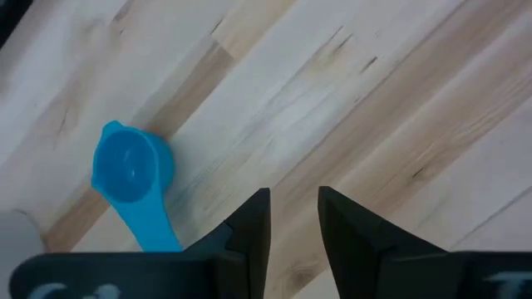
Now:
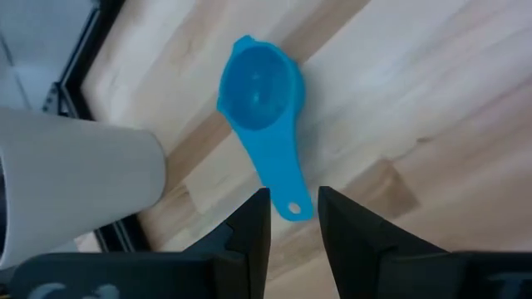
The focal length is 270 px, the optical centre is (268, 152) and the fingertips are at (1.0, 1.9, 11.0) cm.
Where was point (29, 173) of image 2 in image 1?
out of view
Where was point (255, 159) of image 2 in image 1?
[134, 229]
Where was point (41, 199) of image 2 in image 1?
out of view
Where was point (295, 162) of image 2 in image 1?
[168, 227]
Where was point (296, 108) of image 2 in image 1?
[163, 181]
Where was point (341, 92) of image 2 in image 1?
[205, 159]
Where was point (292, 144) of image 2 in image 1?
[161, 212]
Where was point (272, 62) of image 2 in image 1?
[138, 143]
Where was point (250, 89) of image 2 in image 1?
[122, 166]
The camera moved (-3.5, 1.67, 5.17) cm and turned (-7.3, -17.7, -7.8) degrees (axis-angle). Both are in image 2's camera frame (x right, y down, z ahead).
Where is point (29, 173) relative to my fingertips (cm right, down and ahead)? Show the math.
Match in image 1: out of view, so can't triangulate
Depth ~ 19.5 cm
Right of the camera ~ -17.5 cm
Down from the camera ~ 1.5 cm
Offset = (right, down, depth) - fingertips = (-17.5, 1.5, 19.5) - (1.0, 1.9, 11.0) = (-18.5, -0.4, 8.5) cm
Between the fingers? no
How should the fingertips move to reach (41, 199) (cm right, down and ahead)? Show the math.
Match in image 1: out of view, so can't triangulate
Depth ~ 20.3 cm
Right of the camera ~ -17.3 cm
Down from the camera ~ 3.6 cm
Offset = (right, down, depth) - fingertips = (-17.3, 3.6, 20.3) - (1.0, 1.9, 11.0) = (-18.3, 1.7, 9.3) cm
Between the fingers? no
